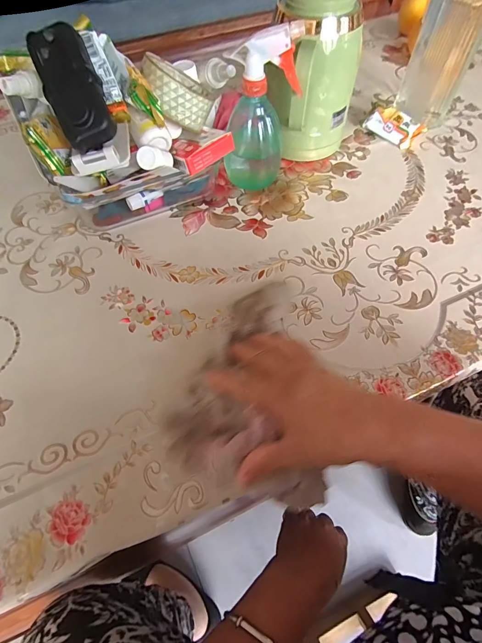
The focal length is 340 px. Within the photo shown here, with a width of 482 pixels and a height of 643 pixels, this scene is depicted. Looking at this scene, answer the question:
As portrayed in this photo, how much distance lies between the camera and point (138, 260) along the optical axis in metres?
0.440

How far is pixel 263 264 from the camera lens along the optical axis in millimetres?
435

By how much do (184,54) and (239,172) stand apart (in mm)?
1074

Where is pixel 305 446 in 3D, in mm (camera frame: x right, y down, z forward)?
(52, 101, 275)

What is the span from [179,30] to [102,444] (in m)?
1.408

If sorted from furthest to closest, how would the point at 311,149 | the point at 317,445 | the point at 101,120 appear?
the point at 311,149 → the point at 101,120 → the point at 317,445

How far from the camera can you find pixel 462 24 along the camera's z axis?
0.454m

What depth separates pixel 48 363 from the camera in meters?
0.366

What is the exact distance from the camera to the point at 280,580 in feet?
1.098

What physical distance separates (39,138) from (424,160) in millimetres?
531

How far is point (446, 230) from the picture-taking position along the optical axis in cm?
46.3

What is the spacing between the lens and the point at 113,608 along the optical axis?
1.064 feet

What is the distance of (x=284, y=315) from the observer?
0.394 m

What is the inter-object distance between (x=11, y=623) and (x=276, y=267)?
55.5cm

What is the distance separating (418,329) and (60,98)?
434 millimetres

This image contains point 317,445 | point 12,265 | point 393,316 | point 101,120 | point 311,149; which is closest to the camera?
point 317,445

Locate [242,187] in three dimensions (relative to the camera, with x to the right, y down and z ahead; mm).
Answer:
(2, -197, 503)

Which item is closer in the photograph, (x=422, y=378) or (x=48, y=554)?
(x=48, y=554)

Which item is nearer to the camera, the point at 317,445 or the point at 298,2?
the point at 317,445

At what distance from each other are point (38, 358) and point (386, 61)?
84.2cm

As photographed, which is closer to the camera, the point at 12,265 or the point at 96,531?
the point at 96,531

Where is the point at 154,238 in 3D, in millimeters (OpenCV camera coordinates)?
(-116, -111, 458)

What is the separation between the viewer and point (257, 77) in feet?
1.316
